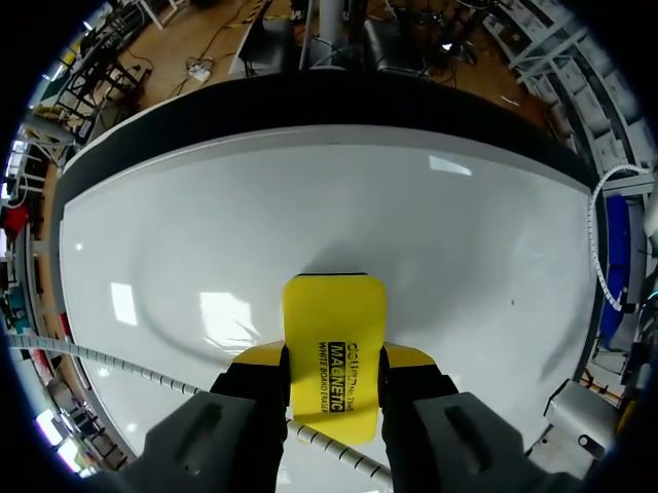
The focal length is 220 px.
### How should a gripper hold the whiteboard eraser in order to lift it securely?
Grip it firmly by opposite sides.

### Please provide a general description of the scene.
A gripper with dark fingers is positioned above a glossy white surface, with a yellow object between its fingers. A striped cable crosses the lower part of the view. Equipment, cables and shelving are visible around the surface in what appears to be a workshop or laboratory.

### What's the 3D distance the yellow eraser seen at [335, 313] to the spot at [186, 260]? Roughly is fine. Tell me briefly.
Best guess: 114 millimetres.

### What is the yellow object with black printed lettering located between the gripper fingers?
It is a magnetic whiteboard eraser.

